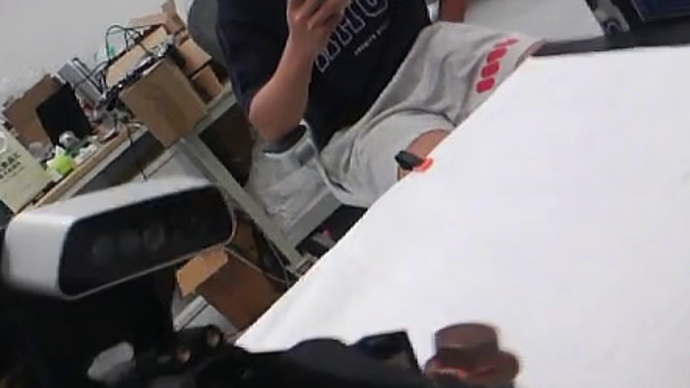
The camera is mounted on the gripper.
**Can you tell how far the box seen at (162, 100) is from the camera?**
The box seen at (162, 100) sits about 217.4 cm away.

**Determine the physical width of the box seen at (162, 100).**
I'd estimate 17.8 cm.

